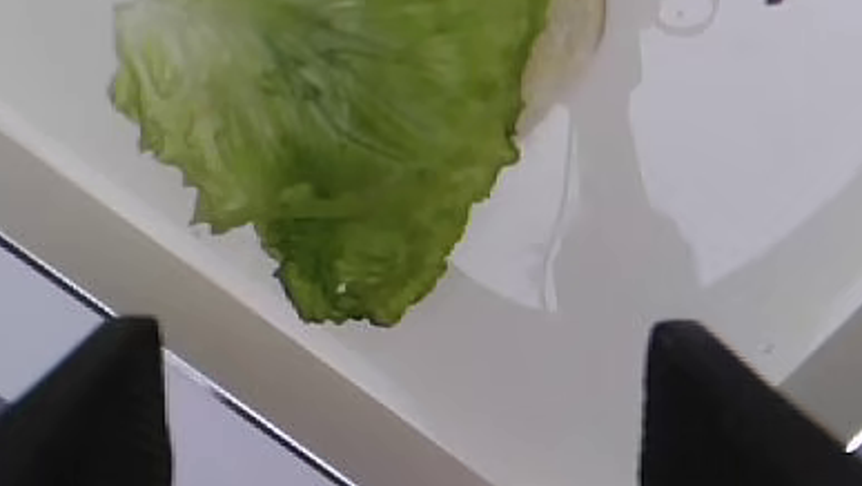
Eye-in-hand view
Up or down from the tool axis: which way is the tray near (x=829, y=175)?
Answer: down
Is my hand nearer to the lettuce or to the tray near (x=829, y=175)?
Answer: the lettuce
